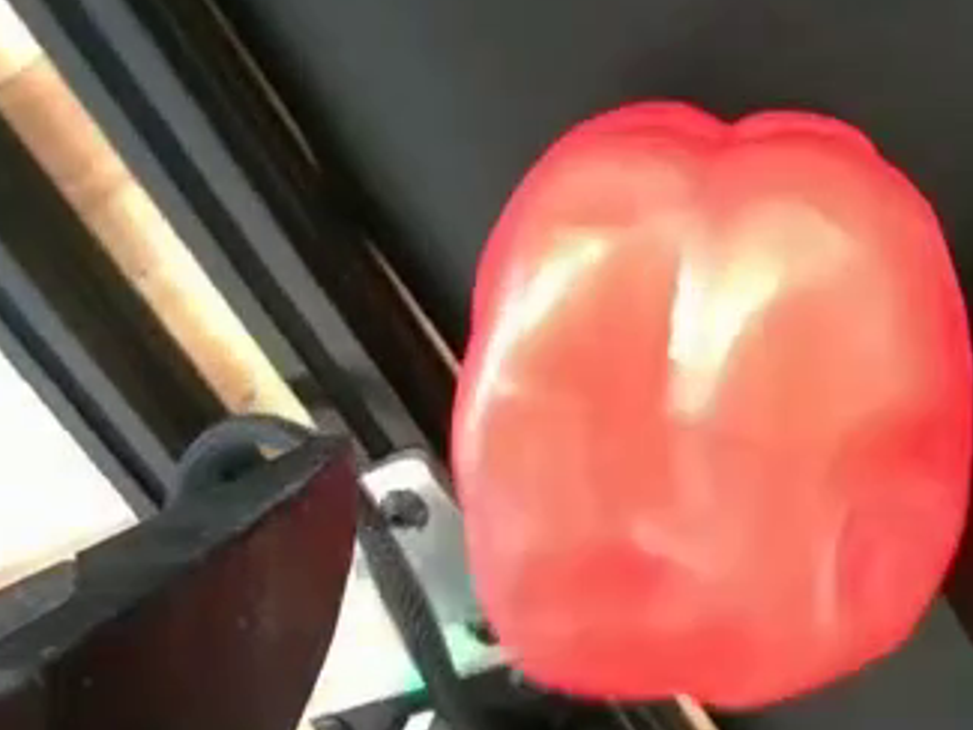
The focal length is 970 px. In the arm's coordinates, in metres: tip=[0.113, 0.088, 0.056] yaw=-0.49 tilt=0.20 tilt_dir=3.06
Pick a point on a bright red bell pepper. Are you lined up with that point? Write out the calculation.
Bright red bell pepper: at (717, 447)
Where the gripper would land: (724, 441)
Offset right in the image ≈ -0.001 m
Offset up in the image ≈ 0.000 m
Image right, in the arm's axes = (cos(yaw), sin(yaw)) = (cos(-0.49), sin(-0.49)) = (0.882, -0.471)
Image up, in the arm's axes = (-sin(yaw), cos(yaw)) = (0.471, 0.882)
Move = offset right × image right + offset up × image up = -0.001 × (0.882, -0.471) + 0.000 × (0.471, 0.882) = (-0.001, 0.000) m
Target = tip + move = (0.113, 0.088) + (-0.001, 0.000) = (0.112, 0.088) m
Length of the move = √((-0.001)² + 0.000²) = 0.001 m
Lined up (within 0.02 m)? 0.001 < 0.02, so yes
